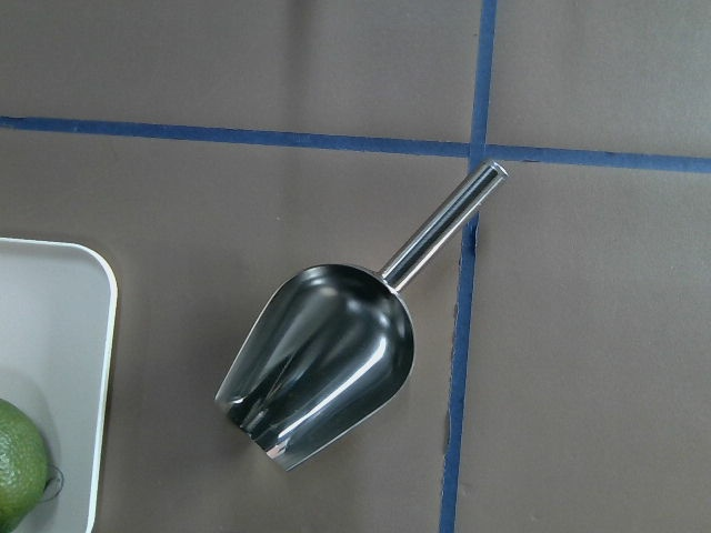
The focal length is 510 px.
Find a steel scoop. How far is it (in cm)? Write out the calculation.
Pixel: (323, 366)
Edge pixels: (245, 432), (505, 172)
Size in pixels = √((505 - 245)² + (432 - 172)²) = 368 px
Actual size ≈ 23.6 cm
Distance from the camera = focal length · actual size / size in pixels = 510 · 23.6 / 368 = 32.7 cm
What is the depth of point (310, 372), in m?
0.331
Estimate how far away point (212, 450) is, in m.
0.363
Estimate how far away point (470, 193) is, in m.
0.300
